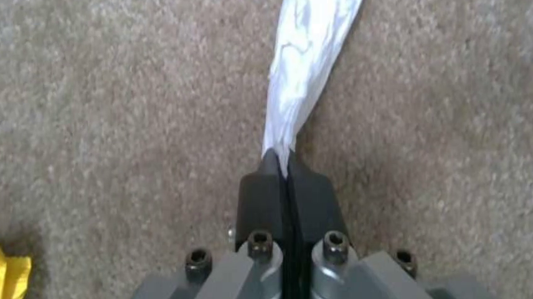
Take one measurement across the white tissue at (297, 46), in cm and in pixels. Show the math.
Real size ≈ 2.7 cm
Opposite edges: (276, 37), (333, 62)
Size in the image = √((333 - 276)² + (62 - 37)²) = 62 px
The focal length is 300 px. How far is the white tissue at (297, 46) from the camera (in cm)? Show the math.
Depth = focal length × real size / size in the image = 300 × 2.7 / 62 = 13.1 cm
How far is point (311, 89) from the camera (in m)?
0.131
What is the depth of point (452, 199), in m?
0.136
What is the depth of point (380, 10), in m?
0.138
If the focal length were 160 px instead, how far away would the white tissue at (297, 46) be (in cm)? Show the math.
Depth = focal length × real size / size in the image = 160 × 2.7 / 62 = 7.0 cm
